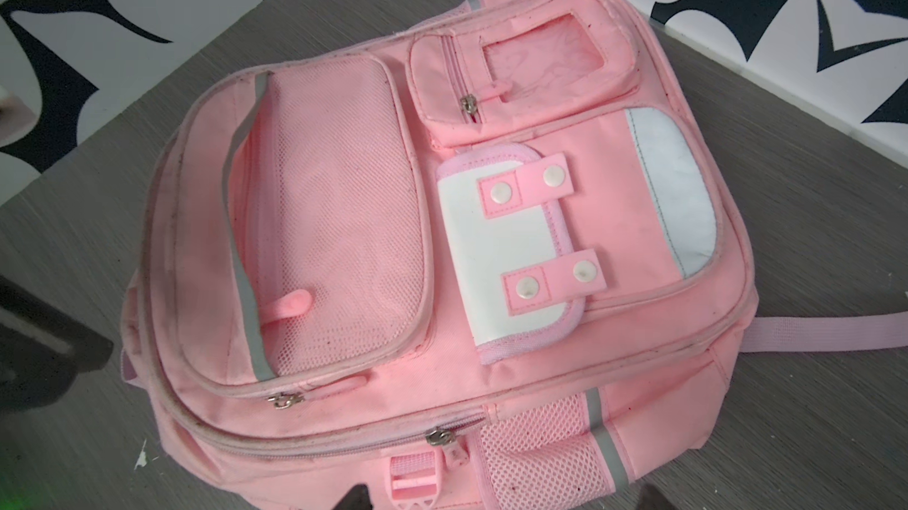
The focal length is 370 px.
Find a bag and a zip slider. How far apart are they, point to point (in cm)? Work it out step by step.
Bag: pixel (442, 301), depth ≈ 21.4 cm
Zip slider: pixel (442, 439), depth ≈ 20.2 cm
Difference in the image plane ≈ 7.0 cm
Depth difference = 21.4 − 20.2 = 1.2 cm
Straight-line distance = √(difference in the image plane² + depth difference²) = √(7.0² + 1.2²) = 7.1 cm
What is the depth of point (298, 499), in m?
0.210
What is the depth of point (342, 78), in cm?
27.0
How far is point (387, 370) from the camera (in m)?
0.204
